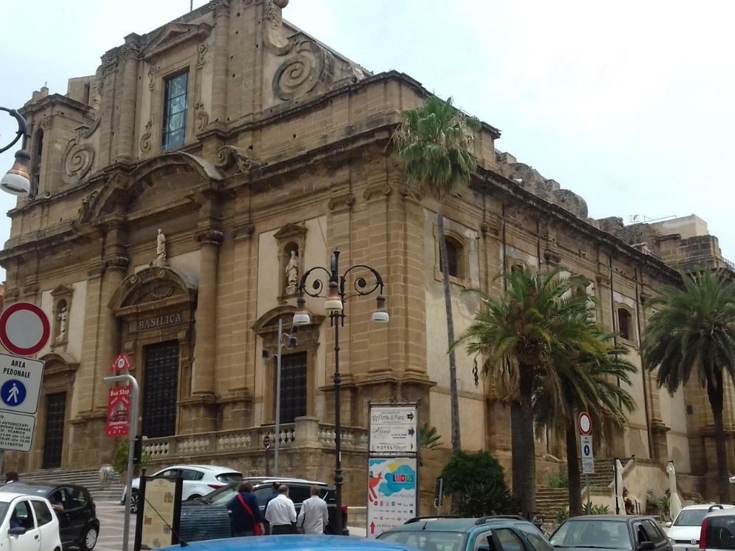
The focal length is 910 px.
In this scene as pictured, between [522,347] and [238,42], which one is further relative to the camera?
[238,42]

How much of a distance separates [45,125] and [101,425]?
18.2m

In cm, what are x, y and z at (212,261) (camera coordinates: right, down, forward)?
(-598, -56, 3523)

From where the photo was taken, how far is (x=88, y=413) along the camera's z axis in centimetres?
3774

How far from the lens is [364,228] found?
101ft

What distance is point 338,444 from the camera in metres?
19.5

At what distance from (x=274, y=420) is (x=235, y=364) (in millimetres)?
2998

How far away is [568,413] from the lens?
25.5 m

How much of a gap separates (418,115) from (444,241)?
460 centimetres

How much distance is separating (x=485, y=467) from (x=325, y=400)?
24.0 ft

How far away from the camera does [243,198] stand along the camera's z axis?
1382 inches

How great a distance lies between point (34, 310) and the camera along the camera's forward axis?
931cm

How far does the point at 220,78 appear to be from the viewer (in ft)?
124

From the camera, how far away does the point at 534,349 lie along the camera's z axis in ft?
79.3

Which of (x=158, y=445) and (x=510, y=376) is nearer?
(x=510, y=376)

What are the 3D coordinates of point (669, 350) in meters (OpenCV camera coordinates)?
(11.87, 2.95, 35.53)

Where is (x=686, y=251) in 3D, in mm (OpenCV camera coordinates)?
(18663, -1393, 52818)

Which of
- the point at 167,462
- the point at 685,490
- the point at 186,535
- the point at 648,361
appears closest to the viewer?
the point at 186,535

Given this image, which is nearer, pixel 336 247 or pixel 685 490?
pixel 336 247

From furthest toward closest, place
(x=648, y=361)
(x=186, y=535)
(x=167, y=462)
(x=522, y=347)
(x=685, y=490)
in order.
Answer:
(x=685, y=490)
(x=648, y=361)
(x=167, y=462)
(x=522, y=347)
(x=186, y=535)

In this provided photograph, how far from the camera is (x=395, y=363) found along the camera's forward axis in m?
28.6

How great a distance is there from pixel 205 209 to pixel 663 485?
21.2 meters

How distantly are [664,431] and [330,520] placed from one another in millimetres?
29031
